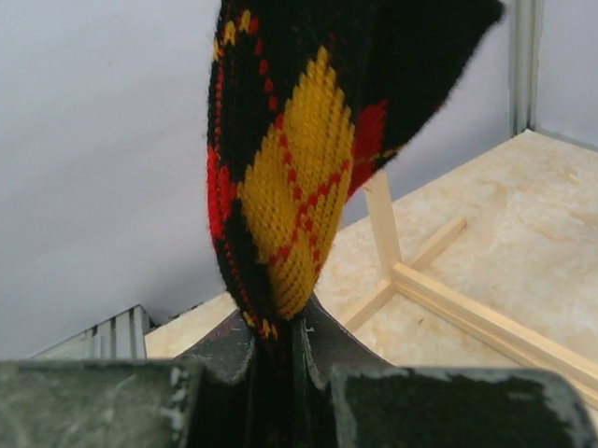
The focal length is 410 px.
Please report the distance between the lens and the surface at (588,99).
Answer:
0.610 m.
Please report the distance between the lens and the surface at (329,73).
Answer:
0.071 m.
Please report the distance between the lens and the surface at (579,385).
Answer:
0.336 m.
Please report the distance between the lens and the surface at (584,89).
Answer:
0.608 m.
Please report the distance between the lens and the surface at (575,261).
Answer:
0.457 m.
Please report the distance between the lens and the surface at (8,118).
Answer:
0.444 m.
